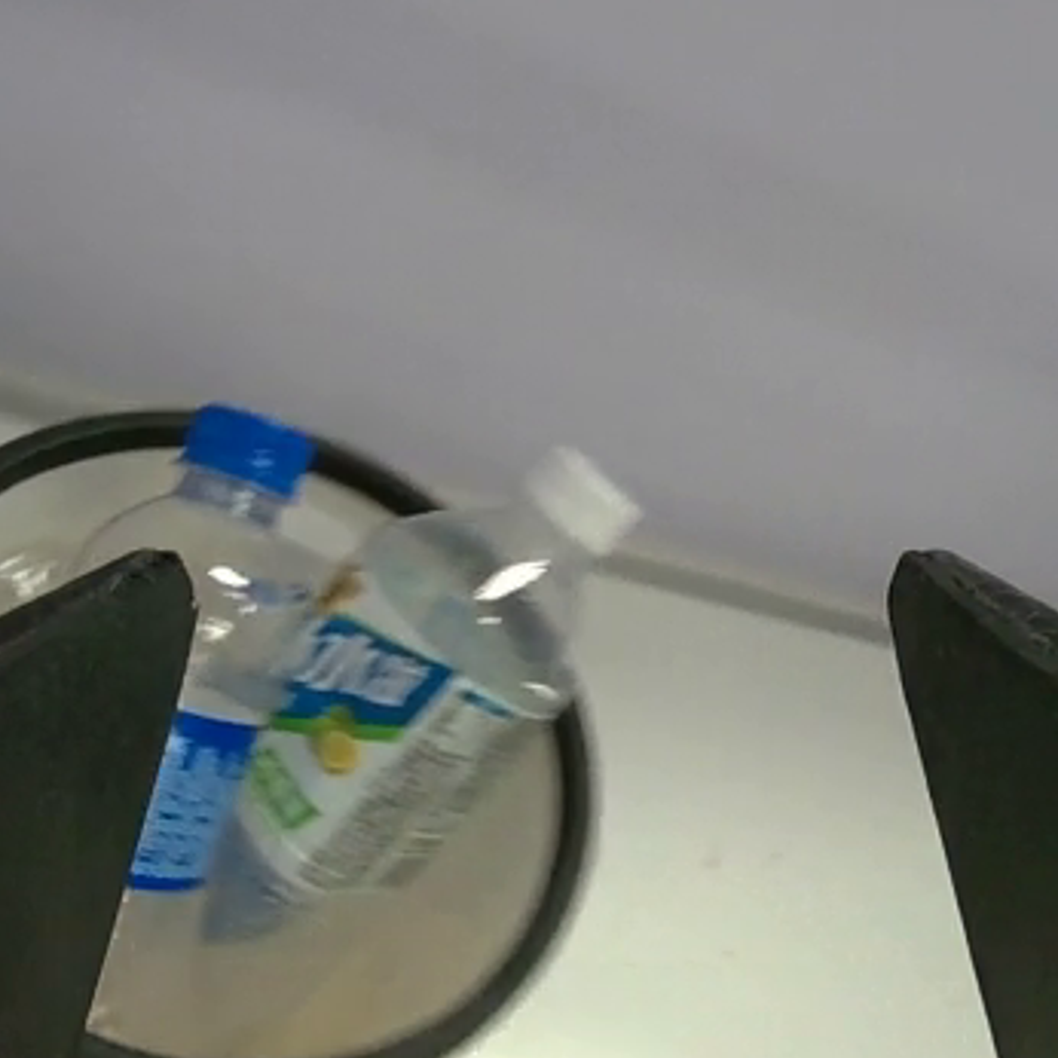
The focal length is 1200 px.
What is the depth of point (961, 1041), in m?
0.672
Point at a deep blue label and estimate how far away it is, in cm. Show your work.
Location: (203, 762)
Edges: (166, 891), (218, 719)
Size in the image = sqrt((218 - 166)^2 + (891 - 719)^2) = 180 px
Physical size ≈ 4.5 cm
Distance = focal length * physical size / size in the image = 1200 * 4.5 / 180 = 30.0 cm
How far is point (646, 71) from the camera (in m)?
0.588
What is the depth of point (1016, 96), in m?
0.622
